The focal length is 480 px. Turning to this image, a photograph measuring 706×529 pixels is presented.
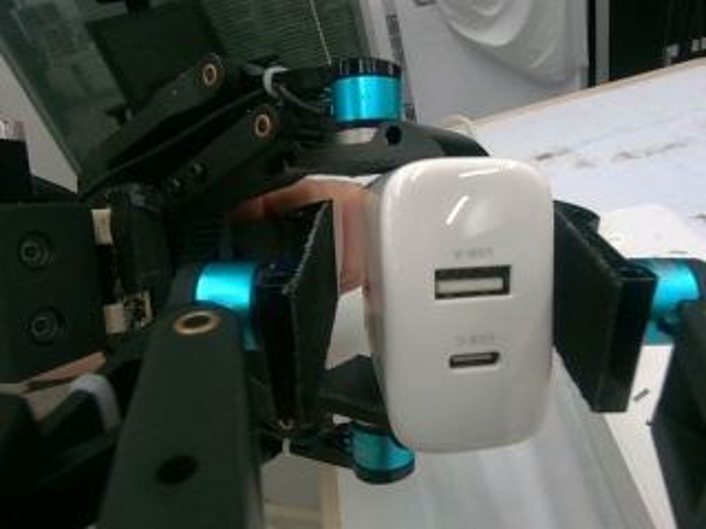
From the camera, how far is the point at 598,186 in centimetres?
36.6

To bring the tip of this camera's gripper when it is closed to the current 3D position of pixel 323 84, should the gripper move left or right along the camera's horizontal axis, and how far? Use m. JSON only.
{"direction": "left", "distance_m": 0.026}

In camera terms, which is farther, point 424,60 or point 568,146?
point 424,60

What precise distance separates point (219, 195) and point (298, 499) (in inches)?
5.86

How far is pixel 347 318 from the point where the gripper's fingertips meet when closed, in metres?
0.20

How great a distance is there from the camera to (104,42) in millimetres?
1326

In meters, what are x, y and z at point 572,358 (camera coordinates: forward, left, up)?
(0.084, -0.040, -0.017)

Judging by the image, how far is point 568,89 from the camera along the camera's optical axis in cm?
176.4

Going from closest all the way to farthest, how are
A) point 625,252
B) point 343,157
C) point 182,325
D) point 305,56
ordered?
point 182,325 → point 343,157 → point 625,252 → point 305,56

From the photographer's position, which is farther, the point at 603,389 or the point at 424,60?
the point at 424,60

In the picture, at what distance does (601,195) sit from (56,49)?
6.834 feet

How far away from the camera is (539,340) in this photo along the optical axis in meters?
0.08

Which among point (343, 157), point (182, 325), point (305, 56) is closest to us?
point (182, 325)

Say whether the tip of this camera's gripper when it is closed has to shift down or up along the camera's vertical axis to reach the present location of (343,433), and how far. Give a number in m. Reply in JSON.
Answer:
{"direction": "down", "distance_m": 0.039}

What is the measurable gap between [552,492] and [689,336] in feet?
0.47

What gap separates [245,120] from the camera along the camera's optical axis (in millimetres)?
115

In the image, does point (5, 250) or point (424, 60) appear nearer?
point (5, 250)

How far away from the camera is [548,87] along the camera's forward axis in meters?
1.77

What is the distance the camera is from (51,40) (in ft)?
5.97

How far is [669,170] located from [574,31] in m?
1.58

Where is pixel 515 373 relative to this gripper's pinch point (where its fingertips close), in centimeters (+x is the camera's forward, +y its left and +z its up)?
(-3.5, -0.7, -1.2)

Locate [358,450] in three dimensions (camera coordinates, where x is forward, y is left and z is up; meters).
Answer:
(0.114, -0.002, -0.044)

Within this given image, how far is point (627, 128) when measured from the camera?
17.48 inches

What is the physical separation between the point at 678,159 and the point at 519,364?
39.2cm

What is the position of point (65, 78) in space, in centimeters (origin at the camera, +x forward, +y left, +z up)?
(188.8, 107.0, 69.8)

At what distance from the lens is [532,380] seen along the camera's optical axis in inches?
3.03

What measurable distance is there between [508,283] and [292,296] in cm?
3.3
